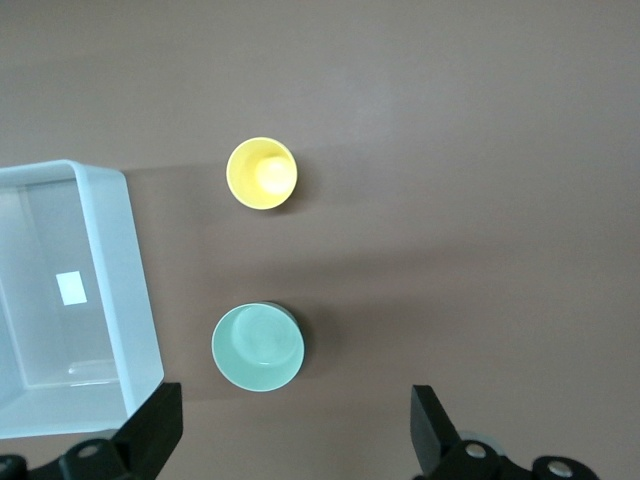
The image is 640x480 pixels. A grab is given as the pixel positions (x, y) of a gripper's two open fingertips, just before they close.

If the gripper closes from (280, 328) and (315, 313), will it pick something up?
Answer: Yes

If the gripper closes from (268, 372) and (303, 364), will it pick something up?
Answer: No

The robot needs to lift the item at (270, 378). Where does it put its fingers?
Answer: [[215, 315], [241, 329]]

